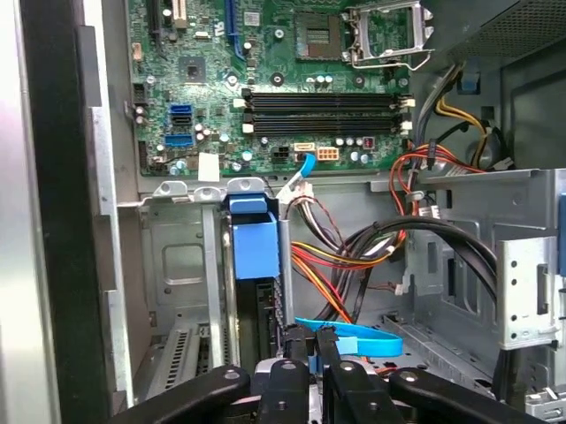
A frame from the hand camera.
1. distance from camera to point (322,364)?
The depth is 5 inches.
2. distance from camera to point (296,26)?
The depth is 12 inches.
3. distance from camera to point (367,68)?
The depth is 13 inches.
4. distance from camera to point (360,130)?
The depth is 12 inches.
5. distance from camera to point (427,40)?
The depth is 12 inches.
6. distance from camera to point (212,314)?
The depth is 7 inches.
